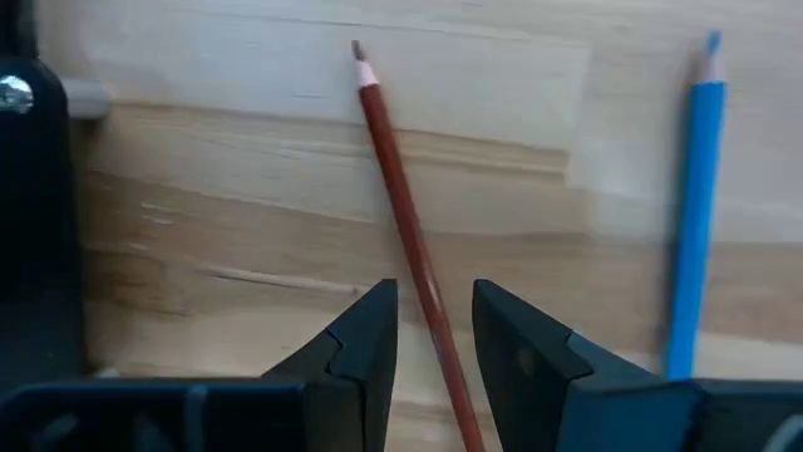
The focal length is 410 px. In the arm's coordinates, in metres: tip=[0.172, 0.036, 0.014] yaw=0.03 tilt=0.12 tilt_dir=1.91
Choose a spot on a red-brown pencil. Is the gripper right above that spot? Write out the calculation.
Red-brown pencil: pixel (404, 215)
Spot straight below the gripper: (437, 260)
Offset right in the picture ≈ -0.011 m
Offset up in the picture ≈ 0.017 m
Picture right, in the arm's axes = (cos(yaw), sin(yaw)) = (cos(0.03), sin(0.03)) = (1.000, 0.030)
Picture up, in the arm's axes = (-sin(yaw), cos(yaw)) = (-0.030, 1.000)
Move = offset right × picture right + offset up × picture up = -0.011 × (1.000, 0.030) + 0.017 × (-0.030, 1.000) = (-0.012, 0.017) m
Target = tip + move = (0.172, 0.036) + (-0.012, 0.017) = (0.160, 0.053) m
Distance to move = √((-0.012)² + 0.017²) = 0.021 m
Lined up (within 0.02 m)? 0.021 ≥ 0.02, so no
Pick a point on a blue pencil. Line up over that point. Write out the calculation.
Blue pencil: pixel (693, 188)
Spot straight below the gripper: (437, 260)
Offset right in the picture ≈ 0.080 m
Offset up in the picture ≈ 0.027 m
Picture right, in the arm's axes = (cos(yaw), sin(yaw)) = (cos(0.03), sin(0.03)) = (1.000, 0.030)
Picture up, in the arm's axes = (-sin(yaw), cos(yaw)) = (-0.030, 1.000)
Move = offset right × picture right + offset up × picture up = 0.080 × (1.000, 0.030) + 0.027 × (-0.030, 1.000) = (0.079, 0.029) m
Target = tip + move = (0.172, 0.036) + (0.079, 0.029) = (0.251, 0.065) m
Distance to move = √(0.079² + 0.029²) = 0.084 m
Lined up before moving (within 0.02 m)? 0.084 ≥ 0.02, so no
